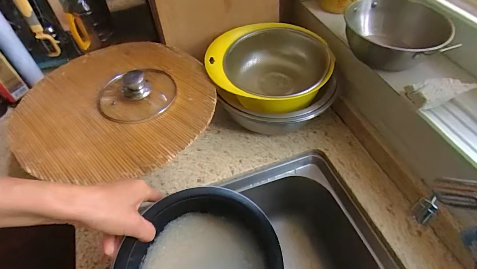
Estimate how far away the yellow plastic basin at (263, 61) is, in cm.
61.6
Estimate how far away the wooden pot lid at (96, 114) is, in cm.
52.5
